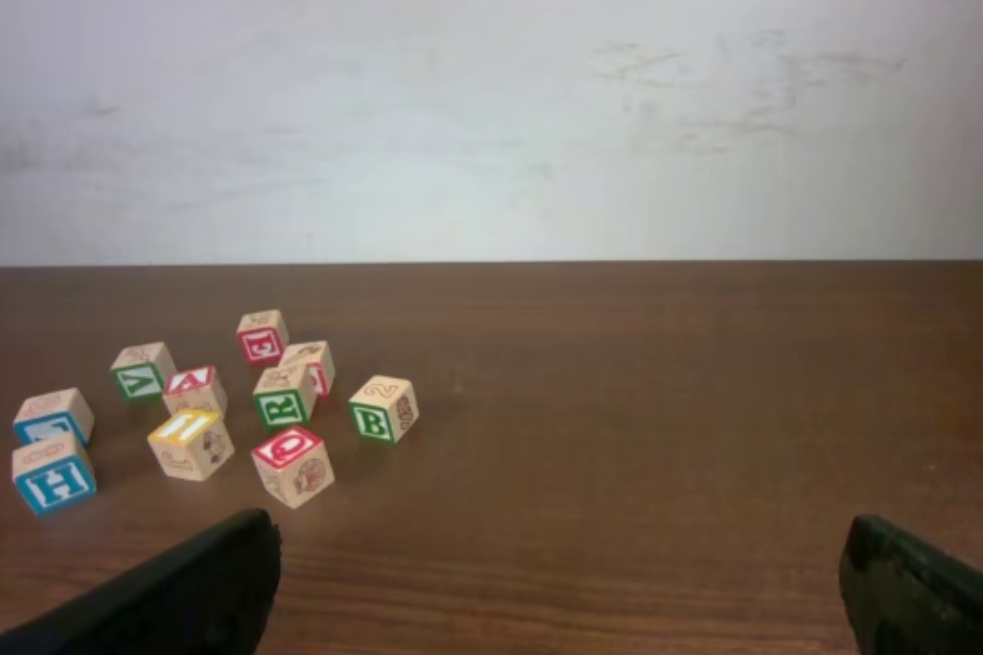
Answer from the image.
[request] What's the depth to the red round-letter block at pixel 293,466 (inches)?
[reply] Its depth is about 12.9 in.
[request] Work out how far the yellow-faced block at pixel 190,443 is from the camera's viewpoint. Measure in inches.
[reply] The depth is 13.7 in.
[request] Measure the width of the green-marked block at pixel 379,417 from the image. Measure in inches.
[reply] Roughly 1.9 in.
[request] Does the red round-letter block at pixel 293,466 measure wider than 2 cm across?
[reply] Yep
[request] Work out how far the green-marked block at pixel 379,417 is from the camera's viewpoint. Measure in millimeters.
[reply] About 373 mm.
